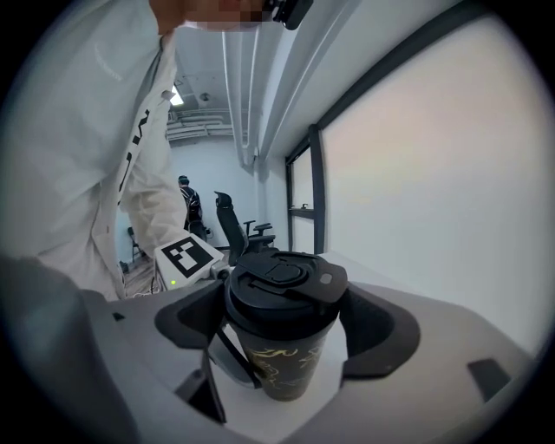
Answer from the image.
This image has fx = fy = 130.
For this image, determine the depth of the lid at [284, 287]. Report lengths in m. 0.1 m
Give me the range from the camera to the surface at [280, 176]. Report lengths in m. 2.3 m
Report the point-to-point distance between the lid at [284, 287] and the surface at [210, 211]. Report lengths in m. 3.3 m
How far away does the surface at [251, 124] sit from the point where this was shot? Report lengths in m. 1.6 m
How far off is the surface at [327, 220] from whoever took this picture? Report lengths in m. 1.3 m
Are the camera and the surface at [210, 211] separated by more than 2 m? yes
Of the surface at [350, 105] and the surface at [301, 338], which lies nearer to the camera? the surface at [301, 338]
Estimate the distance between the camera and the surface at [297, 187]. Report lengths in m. 2.0 m
